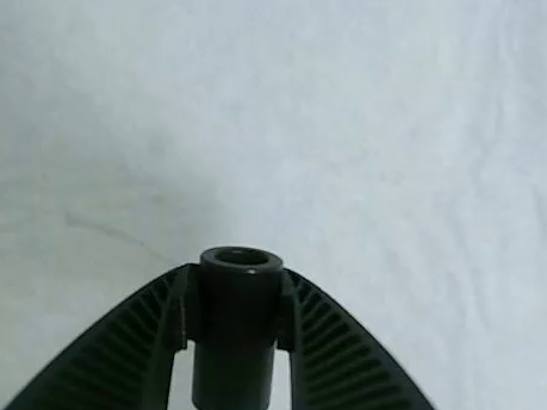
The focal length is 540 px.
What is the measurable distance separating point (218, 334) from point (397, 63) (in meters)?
0.089

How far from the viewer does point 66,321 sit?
0.158m

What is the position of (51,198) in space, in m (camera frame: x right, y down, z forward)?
(-0.065, -0.002, 0.155)

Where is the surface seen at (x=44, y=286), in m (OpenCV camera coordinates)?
(-0.068, 0.024, 0.157)

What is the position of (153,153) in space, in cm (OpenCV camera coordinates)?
(-3.5, -1.5, 15.4)

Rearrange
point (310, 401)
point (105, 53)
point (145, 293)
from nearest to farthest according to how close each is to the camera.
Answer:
point (310, 401) → point (145, 293) → point (105, 53)

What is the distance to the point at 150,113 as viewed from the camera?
15.3cm

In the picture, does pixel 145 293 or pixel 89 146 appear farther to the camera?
pixel 89 146

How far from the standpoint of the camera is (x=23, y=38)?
0.494 feet

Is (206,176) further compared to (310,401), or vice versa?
(206,176)

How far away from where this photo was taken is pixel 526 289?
0.158 meters

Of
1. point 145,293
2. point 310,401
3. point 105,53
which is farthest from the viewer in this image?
point 105,53

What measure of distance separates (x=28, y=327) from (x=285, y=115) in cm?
9.9

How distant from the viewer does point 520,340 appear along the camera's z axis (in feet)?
0.522

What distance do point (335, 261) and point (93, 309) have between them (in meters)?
0.073

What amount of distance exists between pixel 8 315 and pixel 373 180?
0.115 meters

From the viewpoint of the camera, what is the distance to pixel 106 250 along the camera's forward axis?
156 mm

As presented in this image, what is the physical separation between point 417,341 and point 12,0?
0.497ft

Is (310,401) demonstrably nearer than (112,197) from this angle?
Yes

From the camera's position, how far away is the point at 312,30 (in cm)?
15.1

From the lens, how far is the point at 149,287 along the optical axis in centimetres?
11.9

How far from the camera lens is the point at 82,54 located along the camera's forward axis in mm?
151

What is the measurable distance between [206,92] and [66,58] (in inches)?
1.61
